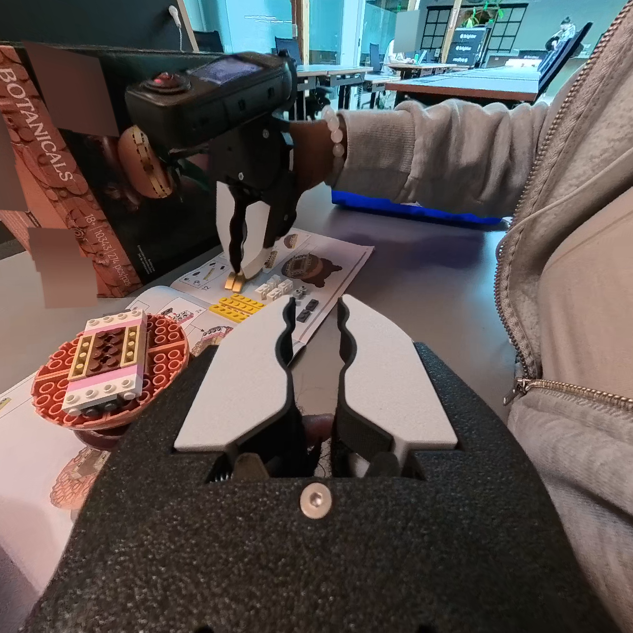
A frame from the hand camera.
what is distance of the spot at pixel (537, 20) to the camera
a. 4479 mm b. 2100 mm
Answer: a. 4479 mm
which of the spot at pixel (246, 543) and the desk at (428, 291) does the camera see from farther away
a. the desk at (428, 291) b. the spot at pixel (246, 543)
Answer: a. the desk at (428, 291)
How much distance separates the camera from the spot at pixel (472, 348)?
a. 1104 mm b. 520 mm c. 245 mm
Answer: c. 245 mm
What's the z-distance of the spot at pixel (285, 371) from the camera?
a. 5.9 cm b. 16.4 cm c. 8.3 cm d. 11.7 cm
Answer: c. 8.3 cm
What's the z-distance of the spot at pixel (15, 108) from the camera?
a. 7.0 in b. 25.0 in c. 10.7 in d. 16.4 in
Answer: a. 7.0 in
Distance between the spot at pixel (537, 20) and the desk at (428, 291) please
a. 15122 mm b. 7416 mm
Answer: b. 7416 mm
